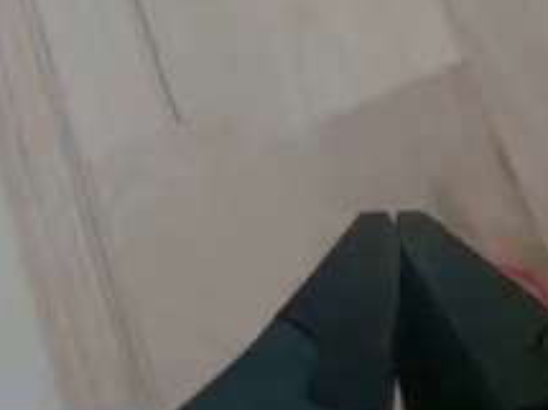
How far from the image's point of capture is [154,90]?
201 millimetres

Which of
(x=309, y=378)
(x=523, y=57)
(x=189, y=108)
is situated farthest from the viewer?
(x=189, y=108)

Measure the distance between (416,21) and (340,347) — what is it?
0.125 m

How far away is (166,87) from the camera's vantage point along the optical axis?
20.0cm

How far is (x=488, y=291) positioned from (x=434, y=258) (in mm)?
10

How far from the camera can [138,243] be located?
0.658 feet

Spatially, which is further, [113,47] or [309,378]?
[113,47]

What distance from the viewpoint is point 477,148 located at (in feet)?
0.574

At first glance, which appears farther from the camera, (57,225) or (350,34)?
(57,225)

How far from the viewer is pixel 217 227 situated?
0.636 ft

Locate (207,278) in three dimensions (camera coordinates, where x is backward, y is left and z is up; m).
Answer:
(-0.194, 0.015, -0.017)

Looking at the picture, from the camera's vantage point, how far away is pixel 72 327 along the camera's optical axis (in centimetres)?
20.5

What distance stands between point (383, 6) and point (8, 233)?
108 millimetres

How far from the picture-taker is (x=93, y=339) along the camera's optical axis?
20.3 cm

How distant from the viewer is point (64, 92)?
209 millimetres

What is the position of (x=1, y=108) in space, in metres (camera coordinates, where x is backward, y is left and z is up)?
(-0.215, 0.069, 0.025)

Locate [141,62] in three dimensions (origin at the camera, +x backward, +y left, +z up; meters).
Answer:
(-0.202, 0.032, 0.035)

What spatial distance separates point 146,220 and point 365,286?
125mm

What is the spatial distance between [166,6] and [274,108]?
3.8 centimetres

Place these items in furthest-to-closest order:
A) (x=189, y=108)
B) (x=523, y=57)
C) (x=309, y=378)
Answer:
(x=189, y=108) > (x=523, y=57) > (x=309, y=378)

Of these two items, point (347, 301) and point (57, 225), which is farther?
point (57, 225)

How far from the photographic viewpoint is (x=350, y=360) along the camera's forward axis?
6.8 centimetres

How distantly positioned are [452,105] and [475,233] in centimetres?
2.8
